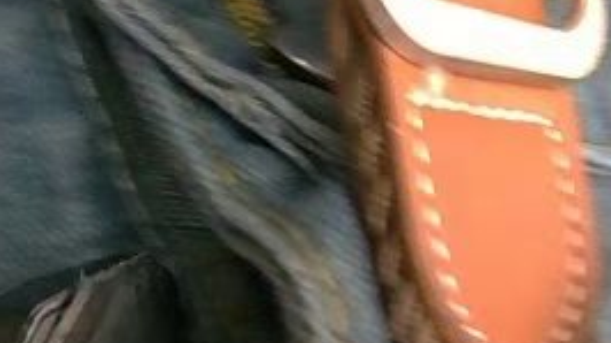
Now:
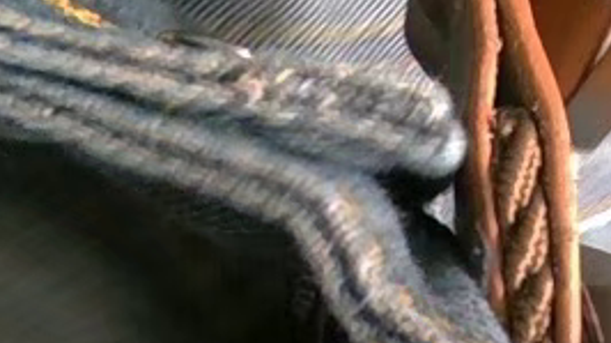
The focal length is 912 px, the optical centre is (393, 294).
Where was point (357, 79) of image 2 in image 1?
moved
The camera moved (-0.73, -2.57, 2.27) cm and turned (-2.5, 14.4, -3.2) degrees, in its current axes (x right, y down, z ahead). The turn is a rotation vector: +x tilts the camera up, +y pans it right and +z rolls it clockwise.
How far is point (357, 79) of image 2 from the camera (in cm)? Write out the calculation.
Match in image 1: it moved, so can't triangulate
Estimated depth ≈ 7.1 cm
